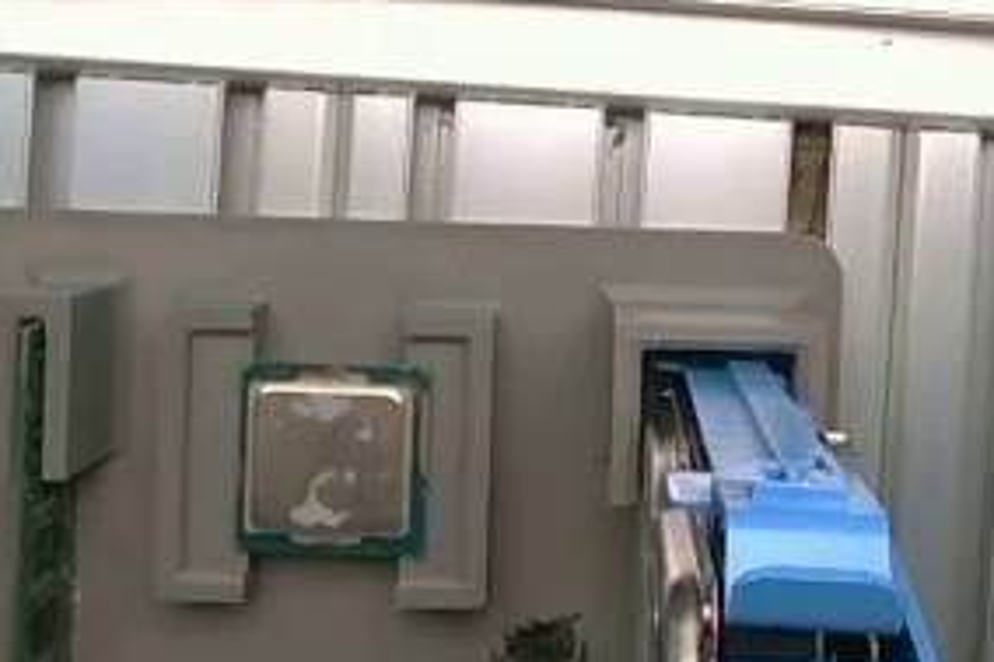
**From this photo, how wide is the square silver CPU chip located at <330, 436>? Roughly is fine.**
about 0.03 meters

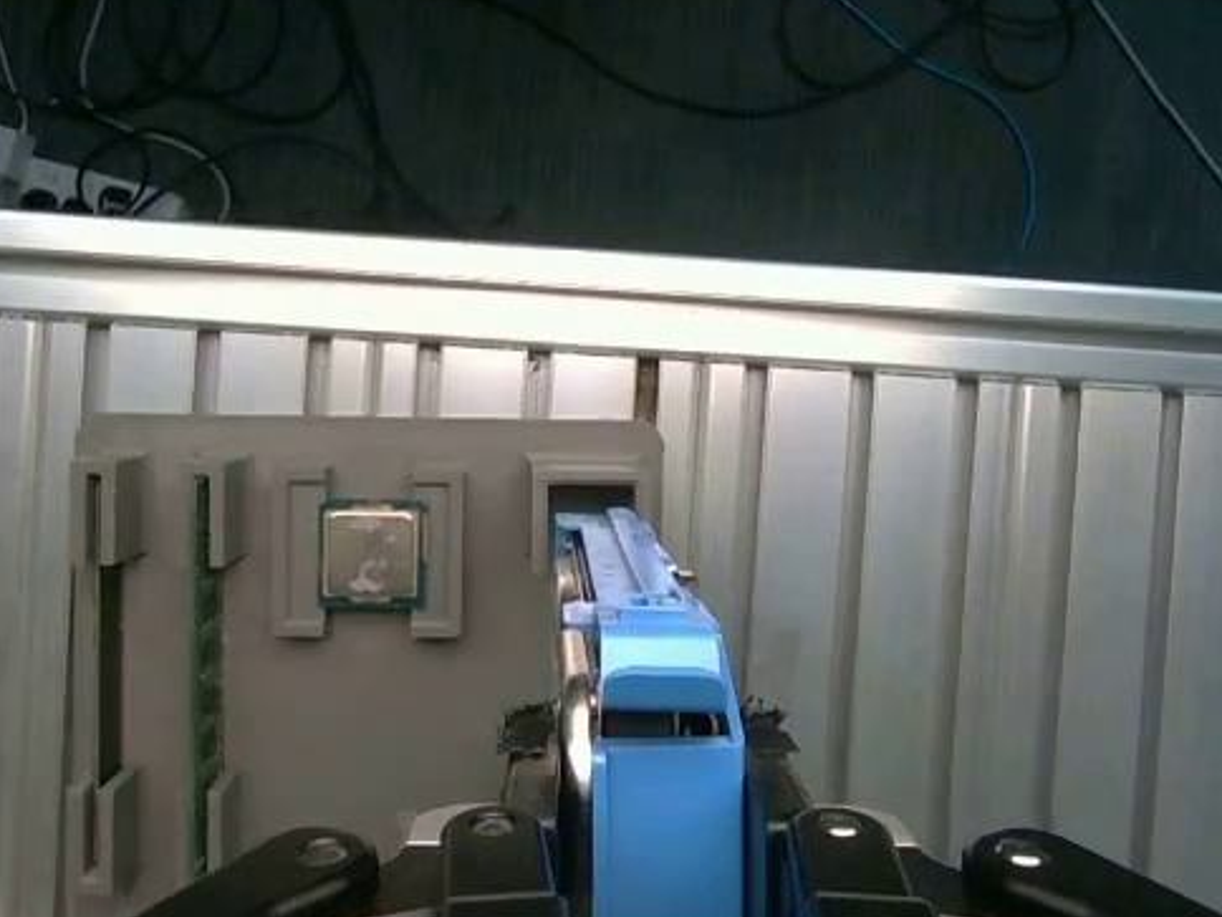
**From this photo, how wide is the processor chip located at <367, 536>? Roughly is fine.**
about 0.03 meters

